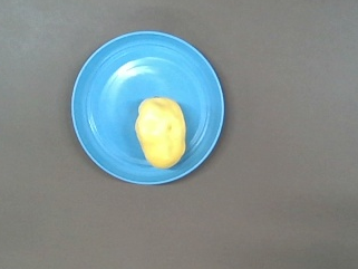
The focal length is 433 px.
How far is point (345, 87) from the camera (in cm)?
58.0
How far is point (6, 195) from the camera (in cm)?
61.2
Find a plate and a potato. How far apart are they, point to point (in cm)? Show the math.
Plate: at (108, 99), depth ≈ 58.2 cm
Potato: at (160, 132), depth ≈ 53.6 cm
Difference in the image plane ≈ 8.5 cm
Depth difference = 58.2 - 53.6 = 4.6 cm
Straight-line distance = sqrt(difference in the image plane^2 + depth difference^2) = sqrt(8.5^2 + 4.6^2) = 9.7 cm
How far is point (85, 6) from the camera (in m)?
0.571
